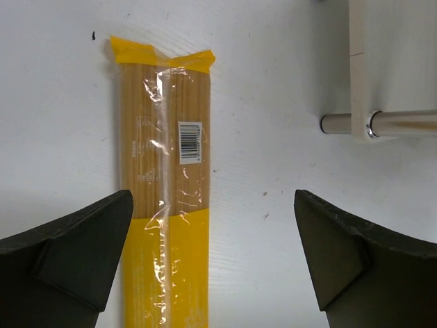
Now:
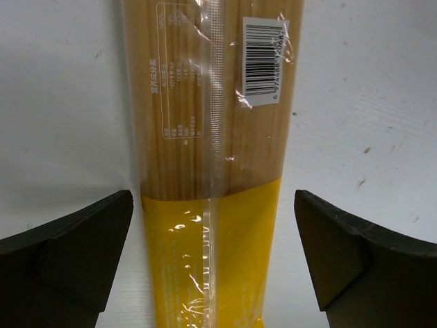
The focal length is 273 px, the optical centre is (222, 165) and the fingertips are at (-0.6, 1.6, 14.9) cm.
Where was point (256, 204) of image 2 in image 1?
[194, 223]
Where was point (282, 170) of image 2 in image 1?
[209, 203]
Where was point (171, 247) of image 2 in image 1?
[139, 251]
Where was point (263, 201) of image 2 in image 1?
[198, 221]
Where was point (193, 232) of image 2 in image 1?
[154, 239]
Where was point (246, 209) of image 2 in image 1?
[187, 226]
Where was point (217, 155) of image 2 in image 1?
[167, 190]
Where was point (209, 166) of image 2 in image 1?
[163, 196]
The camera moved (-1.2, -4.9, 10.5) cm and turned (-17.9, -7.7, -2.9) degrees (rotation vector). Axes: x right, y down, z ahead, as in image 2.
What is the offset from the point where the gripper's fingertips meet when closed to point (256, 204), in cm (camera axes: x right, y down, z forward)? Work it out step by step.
In image 1: (194, 223)
Lens distortion: small
Without the rotation = (194, 223) rotated by (17.9, 7.7, 2.9) degrees = (231, 136)
Shift in y = 136 - 204 = -68 px
Pixels from centre = 136 - 165 = -29 px
Depth = (focal length * move down - pixels from centre * move ahead) / shift = (273 * (-4.9) - (-29) * 10.5) / (-68) = (-1337.7 - (-304.5)) / (-68) = -1033.2 / (-68) = 15.2 cm
Right of the camera = (x - centre x) * depth / focal length = (256 - 222) * 15.2 / 273 = 1.9 cm
Down from the camera = (y - centre y) * depth / focal length = (204 - 165) * 15.2 / 273 = 2.2 cm
From the fingertips = (right, down, depth) - fingertips = (1.9, 2.2, 15.2) - (-0.6, 1.6, 14.9) = (2.5, 0.6, 0.3) cm
Would the fingertips close on that exact spot? maybe
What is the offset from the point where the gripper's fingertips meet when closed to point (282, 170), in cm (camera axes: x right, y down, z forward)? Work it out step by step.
In image 1: (209, 203)
Lens distortion: small
Without the rotation = (209, 203) rotated by (17.9, 7.7, 2.9) degrees = (246, 117)
Shift in y = 117 - 170 = -53 px
Pixels from centre = 117 - 165 = -48 px
Depth = (focal length * move down - pixels from centre * move ahead) / shift = (273 * (-4.9) - (-48) * 10.5) / (-53) = (-1337.7 - (-504)) / (-53) = -833.7 / (-53) = 15.7 cm
Right of the camera = (x - centre x) * depth / focal length = (282 - 222) * 15.7 / 273 = 3.5 cm
Down from the camera = (y - centre y) * depth / focal length = (170 - 165) * 15.7 / 273 = 0.3 cm
From the fingertips = (right, down, depth) - fingertips = (3.5, 0.3, 15.7) - (-0.6, 1.6, 14.9) = (4.1, -1.3, 0.8) cm
Would the fingertips close on that exact spot? no
